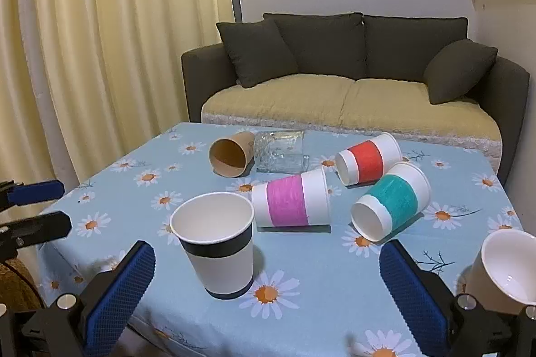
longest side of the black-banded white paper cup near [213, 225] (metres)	0.103
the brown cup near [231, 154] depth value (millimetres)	494
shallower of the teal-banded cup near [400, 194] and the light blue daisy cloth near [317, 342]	light blue daisy cloth
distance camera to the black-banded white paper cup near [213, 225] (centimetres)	25.8
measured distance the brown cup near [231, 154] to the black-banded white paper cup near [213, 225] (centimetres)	24.9
